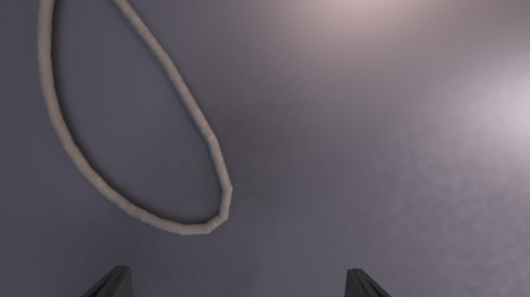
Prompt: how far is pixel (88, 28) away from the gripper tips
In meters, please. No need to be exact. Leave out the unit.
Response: 0.14

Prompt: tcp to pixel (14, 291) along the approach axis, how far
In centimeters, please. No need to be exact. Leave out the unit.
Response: 6

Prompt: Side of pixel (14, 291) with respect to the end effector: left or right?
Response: left

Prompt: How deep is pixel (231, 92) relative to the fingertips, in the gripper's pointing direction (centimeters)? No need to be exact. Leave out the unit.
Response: 7

